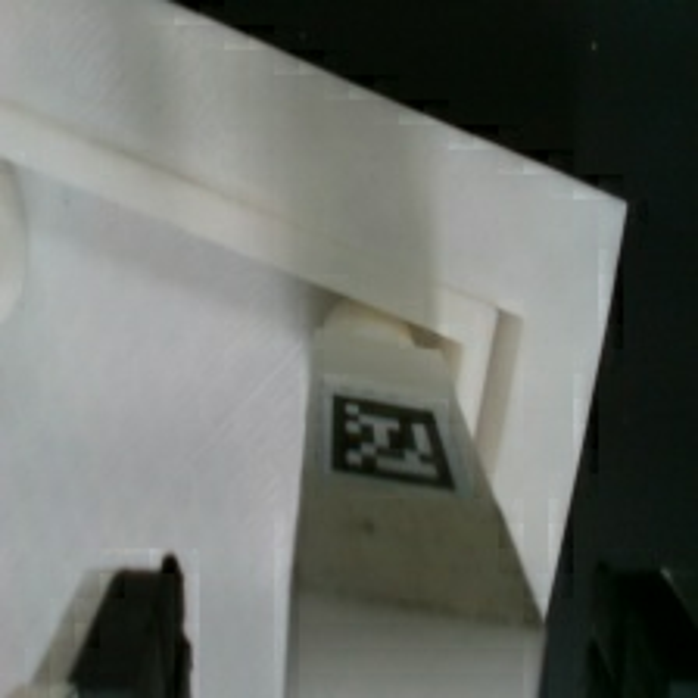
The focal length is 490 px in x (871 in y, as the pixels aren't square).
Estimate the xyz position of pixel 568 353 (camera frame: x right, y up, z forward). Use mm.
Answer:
(53, -1, 122)

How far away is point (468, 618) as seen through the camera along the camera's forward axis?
60 millimetres

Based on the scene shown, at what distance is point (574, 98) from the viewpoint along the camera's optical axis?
0.458 ft

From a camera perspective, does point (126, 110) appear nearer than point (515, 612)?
No

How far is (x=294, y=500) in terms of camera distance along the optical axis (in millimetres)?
154

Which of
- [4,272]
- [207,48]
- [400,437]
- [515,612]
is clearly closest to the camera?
[515,612]

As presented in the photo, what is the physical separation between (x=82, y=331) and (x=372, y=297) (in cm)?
8.8

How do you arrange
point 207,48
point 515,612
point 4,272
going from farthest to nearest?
point 4,272
point 207,48
point 515,612

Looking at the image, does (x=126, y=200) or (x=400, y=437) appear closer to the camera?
(x=400, y=437)

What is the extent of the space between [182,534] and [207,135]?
0.077 meters

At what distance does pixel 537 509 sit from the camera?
12.8cm

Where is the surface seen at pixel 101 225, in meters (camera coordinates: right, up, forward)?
(-0.072, 0.019, 0.141)

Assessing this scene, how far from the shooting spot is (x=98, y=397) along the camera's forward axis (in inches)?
5.83

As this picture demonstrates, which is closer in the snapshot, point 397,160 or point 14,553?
point 397,160

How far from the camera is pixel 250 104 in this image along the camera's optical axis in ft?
0.365

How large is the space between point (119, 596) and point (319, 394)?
40 mm

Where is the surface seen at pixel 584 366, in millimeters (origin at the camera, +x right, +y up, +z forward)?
(57, -3, 123)

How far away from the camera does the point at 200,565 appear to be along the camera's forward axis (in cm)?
15.7

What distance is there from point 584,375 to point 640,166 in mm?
46

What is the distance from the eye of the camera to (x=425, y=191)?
115 mm

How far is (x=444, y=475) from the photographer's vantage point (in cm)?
8.2

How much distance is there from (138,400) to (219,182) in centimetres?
5.7
